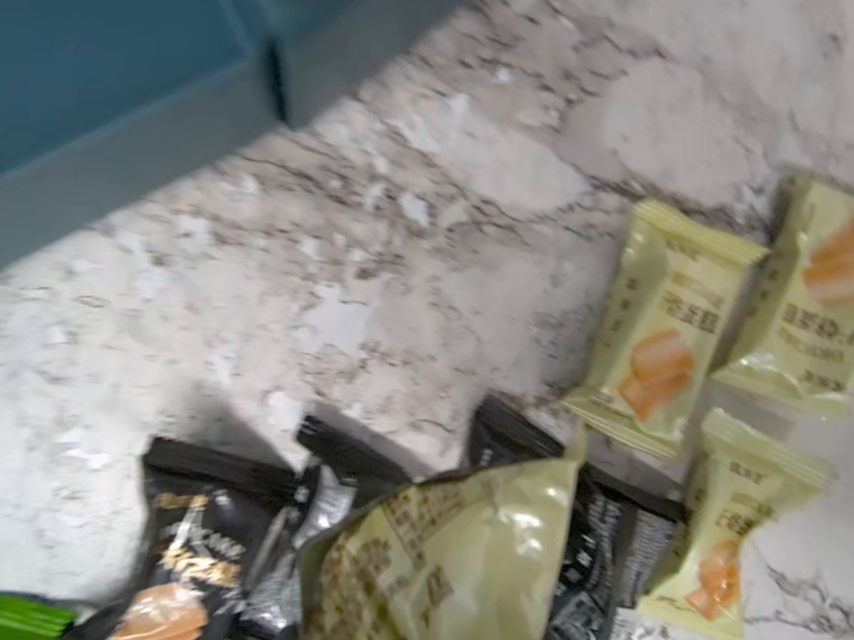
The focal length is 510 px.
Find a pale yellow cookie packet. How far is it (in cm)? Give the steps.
Pixel: (681, 268)
Edges: (607, 307), (713, 354)
Apparent span = sqrt((713 - 607)^2 + (354 - 307)^2) = 116 px
True span: about 4.3 cm
Depth = focal length * true span / apparent span = 510 * 4.3 / 116 = 18.9 cm
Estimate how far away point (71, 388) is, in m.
0.170
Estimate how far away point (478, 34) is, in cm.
18.0
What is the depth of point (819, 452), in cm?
22.8
